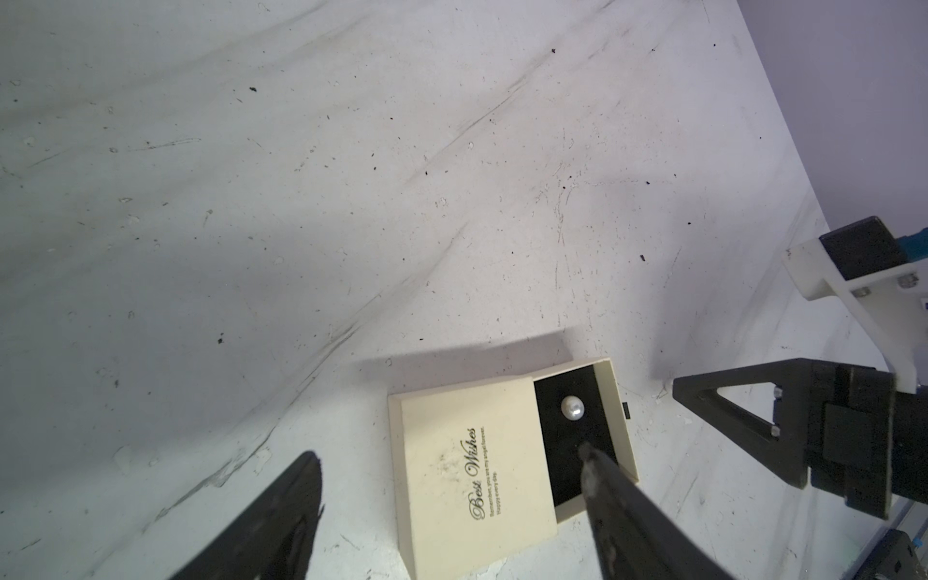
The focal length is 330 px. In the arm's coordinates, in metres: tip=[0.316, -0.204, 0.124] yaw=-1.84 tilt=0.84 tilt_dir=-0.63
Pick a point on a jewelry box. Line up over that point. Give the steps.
Jewelry box: pixel (451, 481)
Going straight down, the gripper lands at: (405, 440)
Error right in the picture ~ 0.024 m
Error up in the picture ~ -0.019 m
Picture right, in the arm's axes = (cos(yaw), sin(yaw)) = (cos(-1.84), sin(-1.84)) = (-0.266, -0.964)
Picture up, in the arm's axes = (-sin(yaw), cos(yaw)) = (0.964, -0.266)
Move = error right * picture right + error up * picture up = 0.024 * (-0.266, -0.964) + (-0.019) * (0.964, -0.266) = (-0.025, -0.018) m
Goal = tip + move = (0.316, -0.204) + (-0.025, -0.018) = (0.291, -0.222) m
Distance to move = sqrt((-0.025)**2 + (-0.018)**2) = 0.031 m
Lined up before the move (within 0.02 m)? 0.031 >= 0.02, so no
